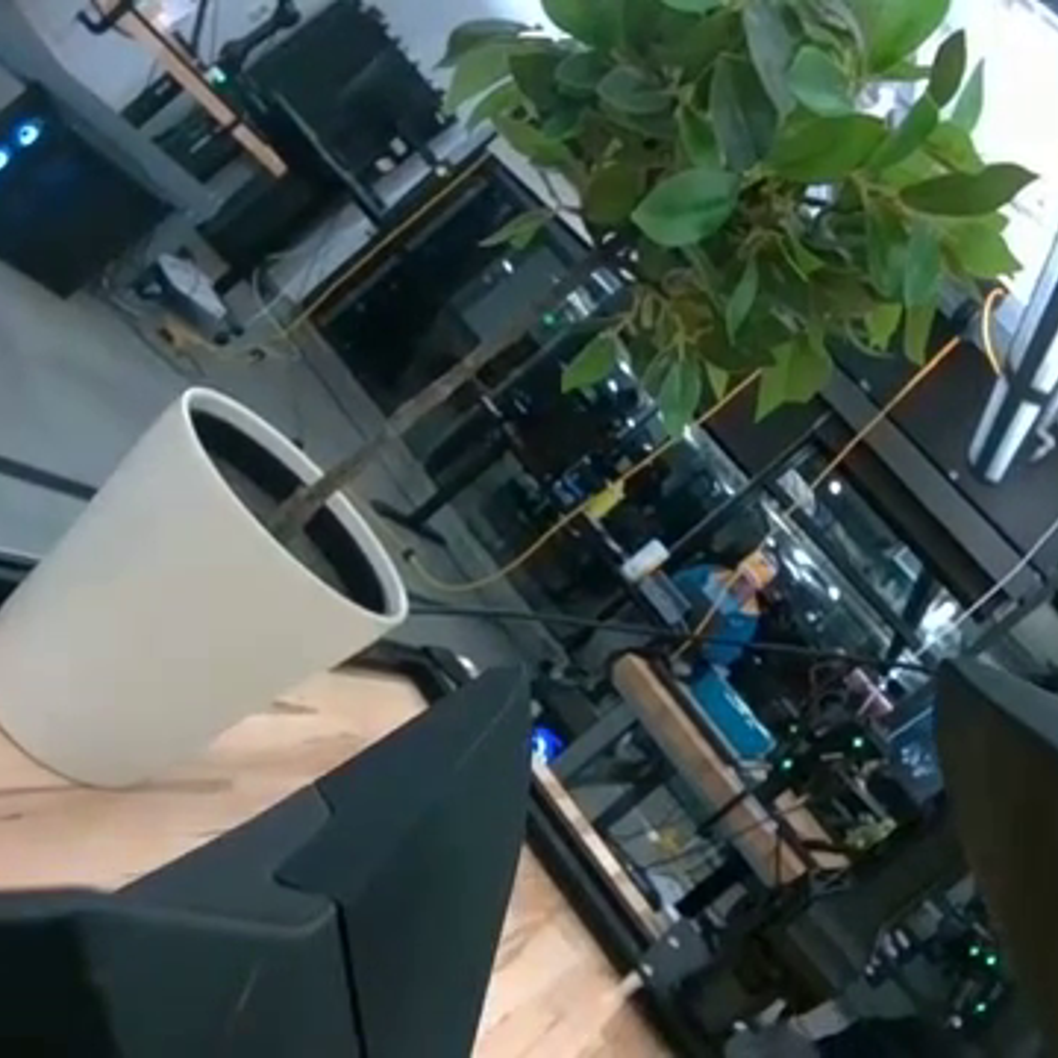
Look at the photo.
Query: Would the white plant pot at (177, 601) go between two walls 0.06m apart? (yes/no)
Result: no
Query: Give the true size of the white plant pot at (177, 601) along its longest axis. (in m) Leave out the unit.
Result: 0.161
